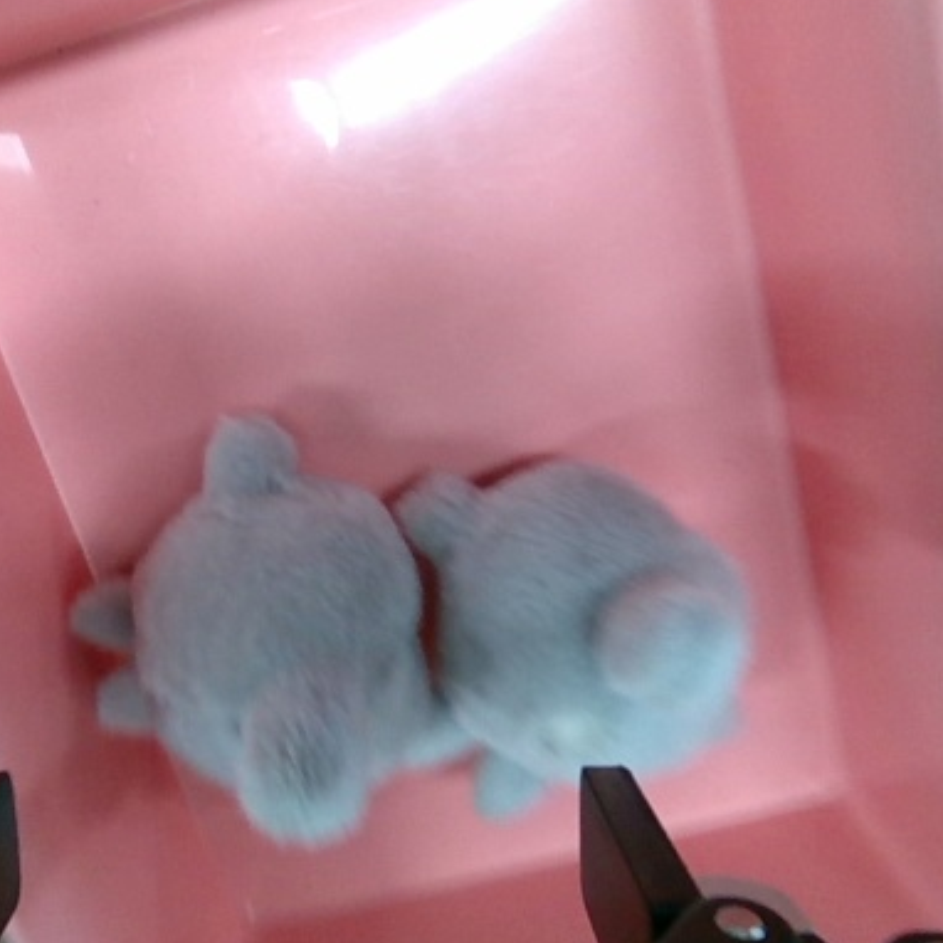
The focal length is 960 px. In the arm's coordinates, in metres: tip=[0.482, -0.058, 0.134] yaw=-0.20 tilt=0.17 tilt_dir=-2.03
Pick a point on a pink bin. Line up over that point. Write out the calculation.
Pink bin: pixel (472, 156)
Where the gripper would land: (327, 595)
Error right in the image ≈ 0.038 m
Error up in the image ≈ 0.105 m
Image right, in the arm's axes = (cos(yaw), sin(yaw)) = (cos(-0.20), sin(-0.20)) = (0.980, -0.199)
Image up, in the arm's axes = (-sin(yaw), cos(yaw)) = (0.199, 0.980)
Move = error right × image right + error up × image up = 0.038 × (0.980, -0.199) + 0.105 × (0.199, 0.980) = (0.058, 0.095) m
Goal = tip + move = (0.482, -0.058) + (0.058, 0.095) = (0.540, 0.037) m
Length of the move = √(0.058² + 0.095²) = 0.111 m
Lined up before moving (within 0.02 m)? 0.111 ≥ 0.02, so no
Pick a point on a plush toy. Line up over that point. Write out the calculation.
Plush toy: pixel (593, 618)
Where the gripper would land: (327, 595)
Error right in the image ≈ 0.064 m
Error up in the image ≈ -0.002 m
Image right, in the arm's axes = (cos(yaw), sin(yaw)) = (cos(-0.20), sin(-0.20)) = (0.980, -0.199)
Image up, in the arm's axes = (-sin(yaw), cos(yaw)) = (0.199, 0.980)
Move = error right × image right + error up × image up = 0.064 × (0.980, -0.199) + (-0.002) × (0.199, 0.980) = (0.062, -0.015) m
Goal = tip + move = (0.482, -0.058) + (0.062, -0.015) = (0.544, -0.073) m
Length of the move = √(0.062² + (-0.015)²) = 0.064 m
Lined up before moving (within 0.02 m)? 0.064 ≥ 0.02, so no
